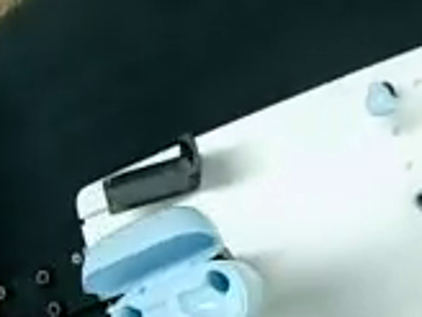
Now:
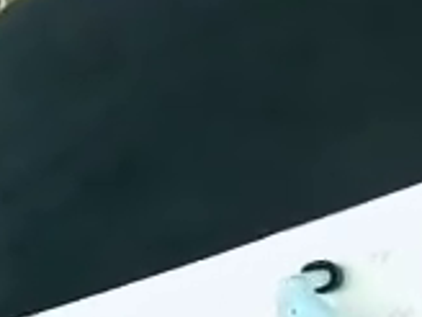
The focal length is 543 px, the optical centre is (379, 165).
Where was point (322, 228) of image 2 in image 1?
[380, 67]
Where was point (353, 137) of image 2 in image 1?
[394, 16]
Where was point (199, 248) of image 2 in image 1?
[295, 90]
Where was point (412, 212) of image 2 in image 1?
out of view
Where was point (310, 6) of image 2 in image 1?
out of view
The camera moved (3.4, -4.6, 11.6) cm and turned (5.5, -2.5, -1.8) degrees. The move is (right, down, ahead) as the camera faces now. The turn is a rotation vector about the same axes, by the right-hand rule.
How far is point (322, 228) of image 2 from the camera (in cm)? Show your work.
Same point in image 1: (380, 67)
Lens distortion: small
Corrected for the turn = (380, 67) rotated by (-5.5, 2.5, 1.8) degrees = (406, 120)
Disparity in y = 120 - 228 = -108 px
Pixels from centre = 120 - 165 = -45 px
Depth = (focal length * move down - pixels from centre * move ahead) / disparity = (543 * (-4.6) - (-45) * 11.6) / (-108) = (-2497.8 - (-522)) / (-108) = -1975.8 / (-108) = 18.3 cm
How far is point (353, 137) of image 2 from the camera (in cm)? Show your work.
Same point in image 1: (394, 16)
Lens distortion: small
Corrected for the turn = (394, 16) rotated by (-5.5, 2.5, 1.8) degrees = (421, 71)
Disparity in x = 421 - 353 = 68 px
Pixels from centre = 421 - 379 = 42 px
Depth = (focal length * move right - pixels from centre * move ahead) / disparity = (543 * 3.4 - 42 * 11.6) / 68 = (1846.2 - 487.2) / 68 = 1359 / 68 = 20.0 cm
